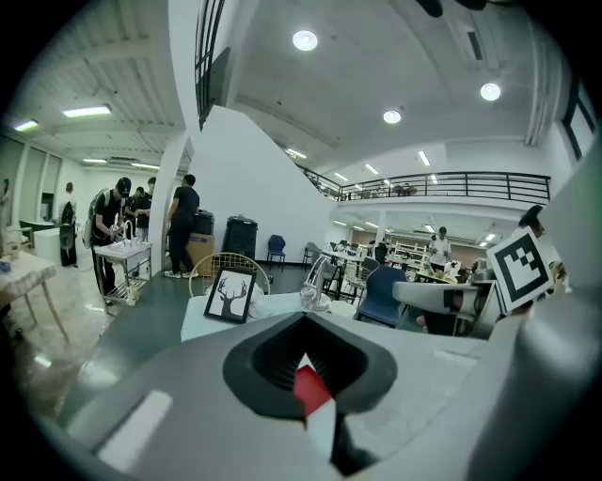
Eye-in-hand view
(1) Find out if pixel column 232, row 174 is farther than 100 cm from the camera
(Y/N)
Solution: Y
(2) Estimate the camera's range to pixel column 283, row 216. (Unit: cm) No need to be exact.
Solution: 348
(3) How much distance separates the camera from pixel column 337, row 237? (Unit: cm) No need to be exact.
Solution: 513
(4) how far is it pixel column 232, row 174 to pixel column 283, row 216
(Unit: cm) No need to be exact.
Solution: 153
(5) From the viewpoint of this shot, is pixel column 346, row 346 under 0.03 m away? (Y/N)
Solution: N
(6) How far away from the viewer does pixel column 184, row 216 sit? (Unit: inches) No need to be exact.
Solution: 65
